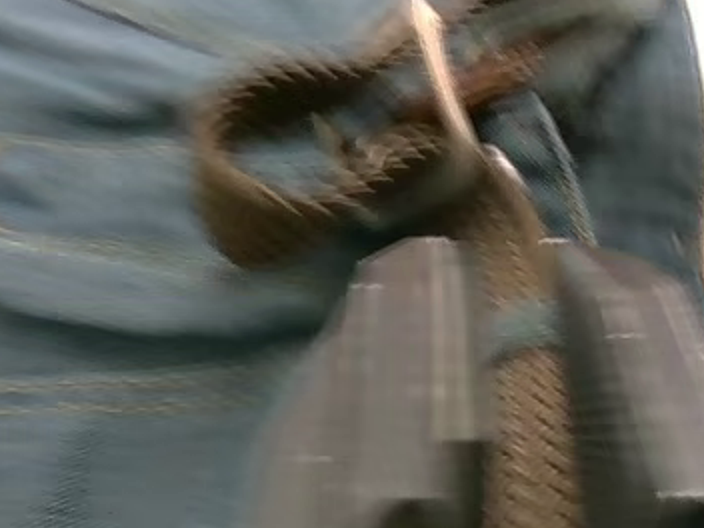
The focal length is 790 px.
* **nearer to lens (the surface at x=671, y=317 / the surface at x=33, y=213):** the surface at x=671, y=317
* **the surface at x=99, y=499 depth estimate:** 17.6 cm
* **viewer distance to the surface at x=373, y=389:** 6.5 cm
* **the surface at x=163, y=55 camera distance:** 29.4 cm
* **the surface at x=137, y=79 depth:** 28.1 cm
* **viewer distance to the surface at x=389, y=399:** 6.4 cm
